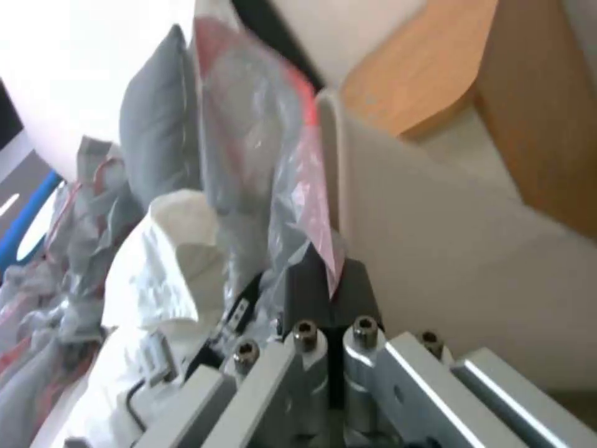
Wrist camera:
the surface at x=526, y=127 observed depth ... 36.3 cm
camera depth of the surface at x=63, y=384 ... 66.4 cm
nearer item, the surface at x=530, y=89 vs the surface at x=294, y=58 ... the surface at x=530, y=89
the surface at x=512, y=55 camera distance ... 36.4 cm
the surface at x=463, y=82 camera depth ... 32.0 cm
the surface at x=174, y=172 depth estimate ... 70.1 cm
